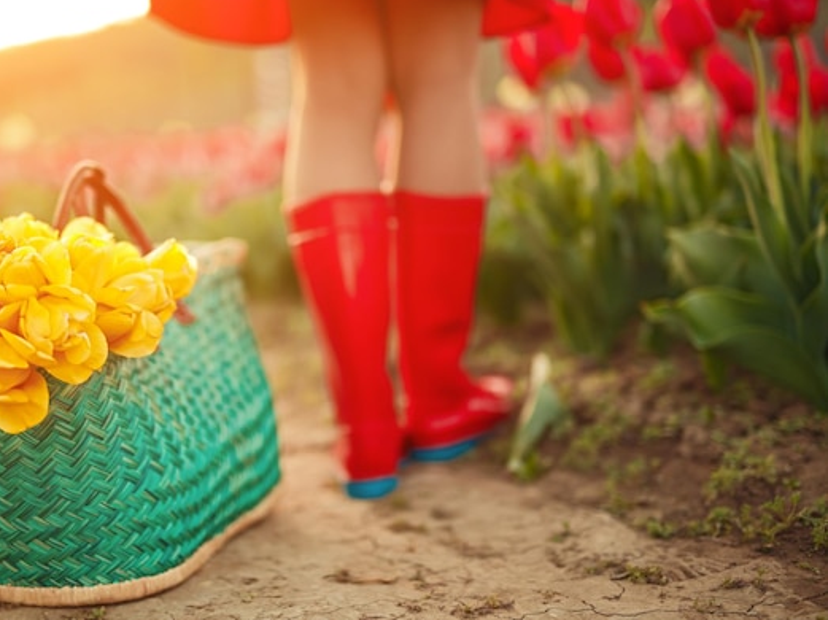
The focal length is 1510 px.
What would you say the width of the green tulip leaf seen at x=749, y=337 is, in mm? 75 mm
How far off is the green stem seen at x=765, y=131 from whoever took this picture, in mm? 1614 mm
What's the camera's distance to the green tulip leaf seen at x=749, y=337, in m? 1.577 m
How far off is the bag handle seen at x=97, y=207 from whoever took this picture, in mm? 1543 mm
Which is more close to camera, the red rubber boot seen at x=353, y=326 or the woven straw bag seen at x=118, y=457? the woven straw bag
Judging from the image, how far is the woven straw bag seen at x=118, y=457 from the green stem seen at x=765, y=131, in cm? 77.0 cm
